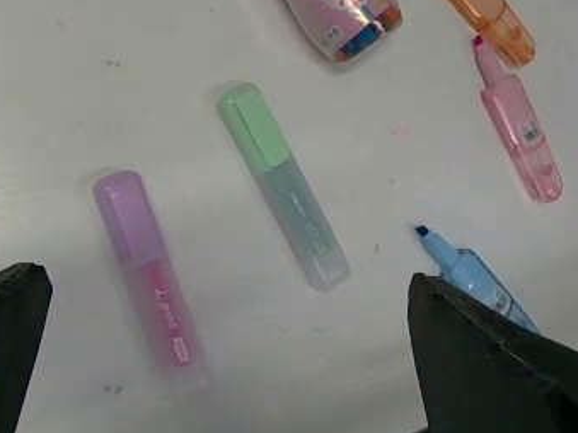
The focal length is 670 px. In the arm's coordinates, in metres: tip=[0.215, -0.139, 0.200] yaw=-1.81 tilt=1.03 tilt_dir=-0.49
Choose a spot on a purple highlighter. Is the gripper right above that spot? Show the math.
Purple highlighter: at (147, 278)
Spot straight below the gripper: (90, 279)
Offset right in the image ~ 0.025 m
Offset up in the image ~ 0.001 m
Image right, in the arm's axes = (cos(yaw), sin(yaw)) = (cos(-1.81), sin(-1.81)) = (-0.237, -0.972)
Image up, in the arm's axes = (-sin(yaw), cos(yaw)) = (0.972, -0.237)
Move = offset right * image right + offset up * image up = 0.025 * (-0.237, -0.972) + 0.001 * (0.972, -0.237) = (-0.005, -0.025) m
Target = tip + move = (0.215, -0.139) + (-0.005, -0.025) = (0.210, -0.164) m
Length of the move = sqrt((-0.005)**2 + (-0.025)**2) = 0.025 m
Lined up (within 0.02 m)? 0.025 >= 0.02, so no
